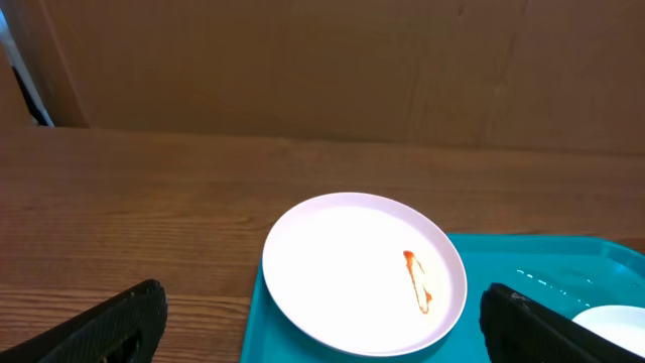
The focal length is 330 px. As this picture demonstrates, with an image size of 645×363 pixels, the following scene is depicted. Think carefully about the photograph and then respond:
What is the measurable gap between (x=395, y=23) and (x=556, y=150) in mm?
405

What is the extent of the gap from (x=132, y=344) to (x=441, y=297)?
0.266 metres

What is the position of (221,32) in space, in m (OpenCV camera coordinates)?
(-0.171, -0.246, 0.535)

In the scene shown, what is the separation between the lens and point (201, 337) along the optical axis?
10.20 inches

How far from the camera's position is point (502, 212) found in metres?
0.437

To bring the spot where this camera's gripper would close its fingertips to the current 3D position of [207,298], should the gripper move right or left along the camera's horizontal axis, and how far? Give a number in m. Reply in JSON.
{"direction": "left", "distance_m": 0.104}

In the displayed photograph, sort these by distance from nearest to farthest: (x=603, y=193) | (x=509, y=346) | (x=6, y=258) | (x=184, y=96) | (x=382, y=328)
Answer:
1. (x=509, y=346)
2. (x=382, y=328)
3. (x=6, y=258)
4. (x=603, y=193)
5. (x=184, y=96)

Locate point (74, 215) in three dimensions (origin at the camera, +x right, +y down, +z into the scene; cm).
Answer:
(-29.7, 3.9, 38.4)

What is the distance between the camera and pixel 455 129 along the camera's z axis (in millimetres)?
612

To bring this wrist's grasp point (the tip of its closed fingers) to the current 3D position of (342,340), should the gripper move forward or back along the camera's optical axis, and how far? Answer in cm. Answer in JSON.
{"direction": "forward", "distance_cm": 16.1}

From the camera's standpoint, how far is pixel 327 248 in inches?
13.30

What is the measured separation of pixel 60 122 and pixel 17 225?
1.192ft

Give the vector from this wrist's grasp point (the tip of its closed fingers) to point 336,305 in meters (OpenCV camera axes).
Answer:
(0.011, 0.073, 0.189)

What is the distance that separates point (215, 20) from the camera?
0.525 metres

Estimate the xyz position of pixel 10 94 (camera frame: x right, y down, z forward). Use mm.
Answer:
(-584, -164, 603)

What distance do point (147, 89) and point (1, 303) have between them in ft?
1.373

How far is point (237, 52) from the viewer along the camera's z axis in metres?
0.551

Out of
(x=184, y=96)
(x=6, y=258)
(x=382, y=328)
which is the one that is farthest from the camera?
(x=184, y=96)

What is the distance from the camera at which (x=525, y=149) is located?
630 millimetres

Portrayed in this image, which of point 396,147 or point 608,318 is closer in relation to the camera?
point 608,318

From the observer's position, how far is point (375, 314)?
279 mm

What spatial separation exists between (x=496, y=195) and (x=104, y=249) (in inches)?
19.75

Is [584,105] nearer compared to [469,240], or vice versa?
[469,240]

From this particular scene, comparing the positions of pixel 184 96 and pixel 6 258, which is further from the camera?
pixel 184 96

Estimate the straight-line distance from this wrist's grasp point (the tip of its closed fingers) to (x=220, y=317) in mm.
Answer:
217

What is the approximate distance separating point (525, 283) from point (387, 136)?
364mm

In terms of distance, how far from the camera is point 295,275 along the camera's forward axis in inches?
11.89
